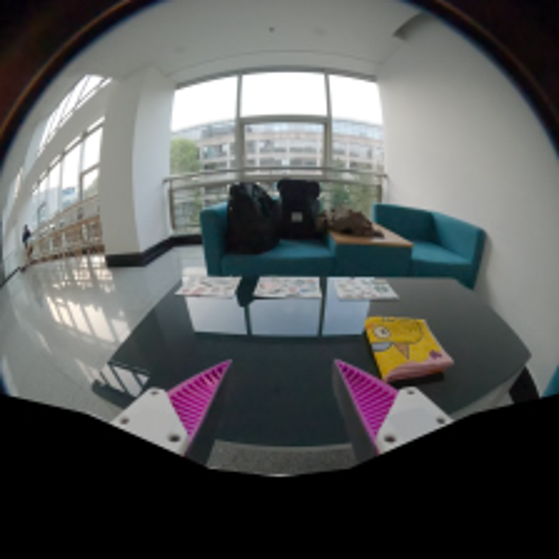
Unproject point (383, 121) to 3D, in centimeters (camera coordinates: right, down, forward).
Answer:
(151.1, -231.2, 227.2)

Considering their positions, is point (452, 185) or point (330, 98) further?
point (330, 98)

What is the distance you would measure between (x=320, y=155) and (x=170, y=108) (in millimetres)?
2598

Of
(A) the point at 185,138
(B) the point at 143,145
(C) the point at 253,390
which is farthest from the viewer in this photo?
(A) the point at 185,138

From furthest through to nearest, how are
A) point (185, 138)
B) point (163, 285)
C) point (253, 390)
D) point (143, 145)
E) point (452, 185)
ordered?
1. point (185, 138)
2. point (143, 145)
3. point (163, 285)
4. point (452, 185)
5. point (253, 390)

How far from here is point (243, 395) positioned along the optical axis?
33.8cm

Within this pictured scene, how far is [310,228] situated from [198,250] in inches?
79.20

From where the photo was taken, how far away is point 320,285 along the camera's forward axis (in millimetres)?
726

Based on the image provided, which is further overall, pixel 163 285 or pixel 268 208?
pixel 163 285

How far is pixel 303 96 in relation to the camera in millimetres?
2350

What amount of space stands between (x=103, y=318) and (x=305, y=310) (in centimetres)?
178.7

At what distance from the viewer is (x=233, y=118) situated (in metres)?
2.569

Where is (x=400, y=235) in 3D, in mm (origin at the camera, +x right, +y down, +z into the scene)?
(1011, -361, 1608)

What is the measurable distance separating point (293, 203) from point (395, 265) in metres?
0.793

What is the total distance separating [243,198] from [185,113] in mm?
3034

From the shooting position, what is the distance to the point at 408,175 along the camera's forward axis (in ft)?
6.574

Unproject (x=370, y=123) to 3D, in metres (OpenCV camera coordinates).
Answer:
(1.347, -2.308, 2.404)

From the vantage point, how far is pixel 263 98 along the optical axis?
2.408 m

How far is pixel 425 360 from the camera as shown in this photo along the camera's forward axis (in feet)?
1.130

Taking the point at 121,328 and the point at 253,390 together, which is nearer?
the point at 253,390

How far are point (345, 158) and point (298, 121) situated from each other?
890 mm

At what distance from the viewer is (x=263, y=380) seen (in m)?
0.372

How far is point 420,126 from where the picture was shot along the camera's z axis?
4.741 ft
